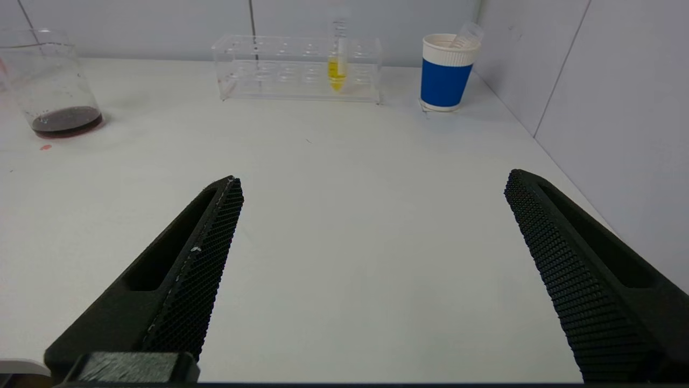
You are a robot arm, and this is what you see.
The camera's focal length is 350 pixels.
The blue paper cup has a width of 6.3 centimeters.
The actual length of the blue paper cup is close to 11.1 centimeters.
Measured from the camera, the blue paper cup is 45.6 centimeters away.
